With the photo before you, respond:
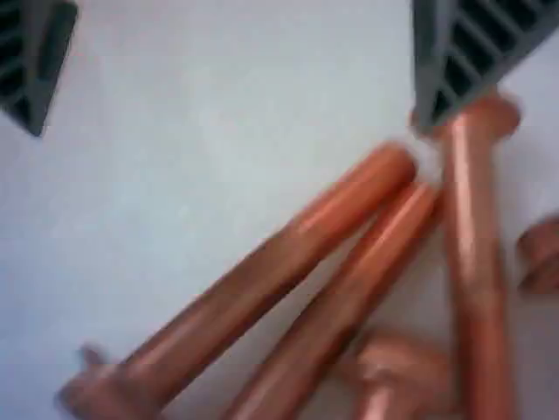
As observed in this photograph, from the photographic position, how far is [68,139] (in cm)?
14.6

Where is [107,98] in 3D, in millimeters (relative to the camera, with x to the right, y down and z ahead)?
(-57, -37, 140)

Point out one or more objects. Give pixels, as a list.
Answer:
- bolts (361,277)

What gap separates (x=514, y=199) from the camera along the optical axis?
0.163 m

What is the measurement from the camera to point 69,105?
0.140 meters

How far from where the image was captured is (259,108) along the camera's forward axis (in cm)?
14.1

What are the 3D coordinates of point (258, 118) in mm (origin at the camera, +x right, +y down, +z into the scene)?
(-4, -31, 143)

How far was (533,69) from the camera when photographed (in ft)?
0.447

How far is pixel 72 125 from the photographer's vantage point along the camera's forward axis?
0.472 feet

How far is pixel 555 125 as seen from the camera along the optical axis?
147 millimetres

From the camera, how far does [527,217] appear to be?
0.167 m
